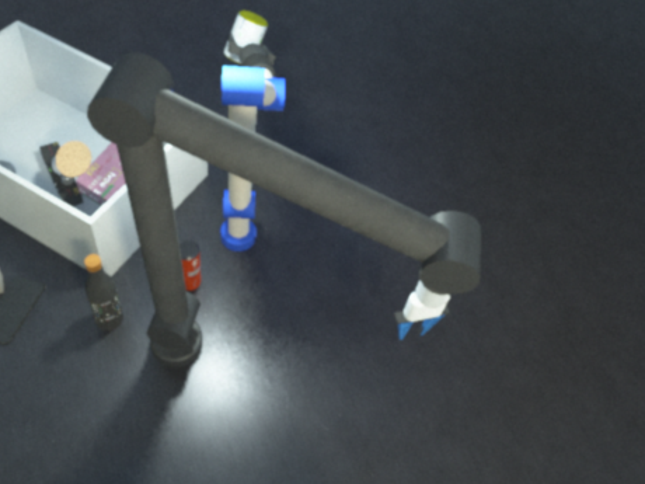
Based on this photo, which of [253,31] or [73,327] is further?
[253,31]

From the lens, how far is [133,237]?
1.457 m

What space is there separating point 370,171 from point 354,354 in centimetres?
55.7

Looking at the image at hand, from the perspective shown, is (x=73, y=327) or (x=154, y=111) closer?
(x=154, y=111)

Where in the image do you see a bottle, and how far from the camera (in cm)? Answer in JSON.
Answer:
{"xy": [103, 295], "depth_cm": 125.7}

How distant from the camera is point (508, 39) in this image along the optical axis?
219.1 centimetres

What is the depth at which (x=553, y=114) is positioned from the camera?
1.985 m

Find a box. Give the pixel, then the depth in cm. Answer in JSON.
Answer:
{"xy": [62, 190], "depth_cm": 151.8}

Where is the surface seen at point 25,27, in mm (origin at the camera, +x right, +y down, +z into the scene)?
(-774, -559, 1588)

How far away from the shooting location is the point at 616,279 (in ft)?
5.354

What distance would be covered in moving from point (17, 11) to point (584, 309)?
6.220 feet

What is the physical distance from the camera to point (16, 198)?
1366 millimetres

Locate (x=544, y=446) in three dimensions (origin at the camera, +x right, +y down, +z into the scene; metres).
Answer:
(0.464, 0.427, 1.350)

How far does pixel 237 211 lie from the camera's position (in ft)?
4.664

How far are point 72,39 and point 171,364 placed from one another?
1160 mm

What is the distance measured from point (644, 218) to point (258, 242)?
107.4cm

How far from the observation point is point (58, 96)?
1.736 metres

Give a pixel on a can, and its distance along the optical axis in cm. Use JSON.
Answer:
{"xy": [247, 31], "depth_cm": 145.5}

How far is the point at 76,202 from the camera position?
5.046 feet

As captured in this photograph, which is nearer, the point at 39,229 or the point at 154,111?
the point at 154,111
